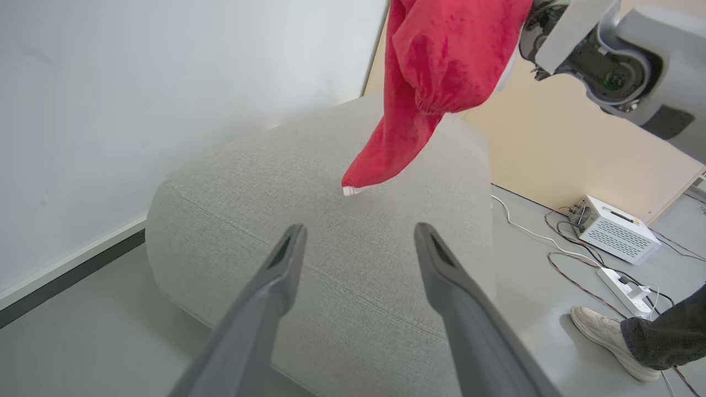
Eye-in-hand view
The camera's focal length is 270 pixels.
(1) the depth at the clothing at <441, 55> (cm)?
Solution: 19.8
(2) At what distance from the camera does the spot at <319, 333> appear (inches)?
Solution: 13.6
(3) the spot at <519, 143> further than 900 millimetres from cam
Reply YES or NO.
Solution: YES
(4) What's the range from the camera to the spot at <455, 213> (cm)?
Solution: 48.5
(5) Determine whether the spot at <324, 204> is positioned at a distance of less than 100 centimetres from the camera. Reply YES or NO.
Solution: YES
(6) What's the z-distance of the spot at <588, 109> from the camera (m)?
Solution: 1.222
